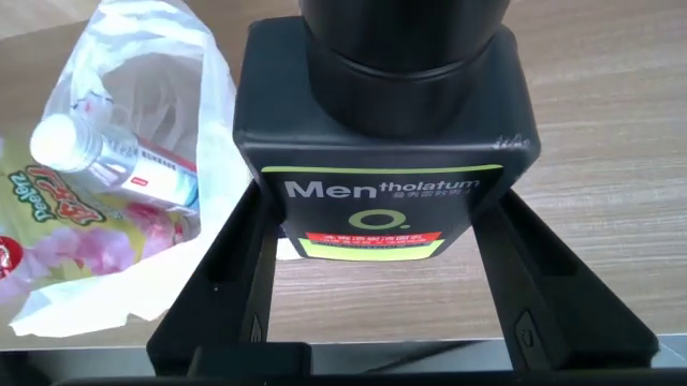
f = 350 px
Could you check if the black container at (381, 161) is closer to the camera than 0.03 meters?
No

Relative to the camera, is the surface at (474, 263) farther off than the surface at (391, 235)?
Yes

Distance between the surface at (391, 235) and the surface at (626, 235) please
0.319 meters

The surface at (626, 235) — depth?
0.318 meters

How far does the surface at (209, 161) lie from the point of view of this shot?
0.320 meters

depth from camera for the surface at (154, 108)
0.455 meters

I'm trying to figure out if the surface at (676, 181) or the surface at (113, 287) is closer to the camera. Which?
The surface at (113, 287)

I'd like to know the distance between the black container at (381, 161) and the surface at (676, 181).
0.389 meters

